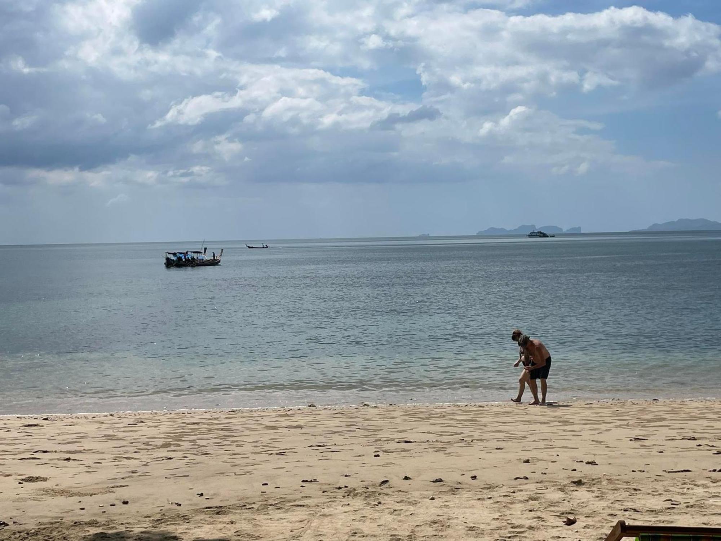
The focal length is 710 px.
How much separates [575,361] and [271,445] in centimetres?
1455

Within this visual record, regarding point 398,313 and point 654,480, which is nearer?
point 654,480

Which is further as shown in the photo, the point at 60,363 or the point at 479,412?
the point at 60,363

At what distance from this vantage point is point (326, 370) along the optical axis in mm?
22141

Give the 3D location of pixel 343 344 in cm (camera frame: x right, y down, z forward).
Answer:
(-69, 299, 2891)

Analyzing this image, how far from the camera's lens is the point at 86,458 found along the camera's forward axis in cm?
1034

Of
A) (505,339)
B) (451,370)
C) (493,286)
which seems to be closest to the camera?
(451,370)

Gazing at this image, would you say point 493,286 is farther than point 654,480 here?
Yes

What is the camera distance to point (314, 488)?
8.48 metres

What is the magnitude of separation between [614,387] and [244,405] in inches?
373

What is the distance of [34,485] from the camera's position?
8719 millimetres

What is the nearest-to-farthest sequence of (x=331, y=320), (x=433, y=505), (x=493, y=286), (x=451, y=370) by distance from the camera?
(x=433, y=505)
(x=451, y=370)
(x=331, y=320)
(x=493, y=286)

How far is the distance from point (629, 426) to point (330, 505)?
6472mm

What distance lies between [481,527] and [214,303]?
47.5 metres

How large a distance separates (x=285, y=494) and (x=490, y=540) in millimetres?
2657

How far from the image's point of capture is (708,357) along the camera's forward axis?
23.2 metres

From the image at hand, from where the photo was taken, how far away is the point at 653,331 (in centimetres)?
3086

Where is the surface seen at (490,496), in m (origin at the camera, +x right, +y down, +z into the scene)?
(1.46, 2.54, 8.00)

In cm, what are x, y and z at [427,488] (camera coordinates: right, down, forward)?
(79, 257, 841)

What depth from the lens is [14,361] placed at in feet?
83.4

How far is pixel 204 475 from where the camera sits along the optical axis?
9.22 meters

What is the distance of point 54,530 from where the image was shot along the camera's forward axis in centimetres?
712

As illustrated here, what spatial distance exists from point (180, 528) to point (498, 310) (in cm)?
3585
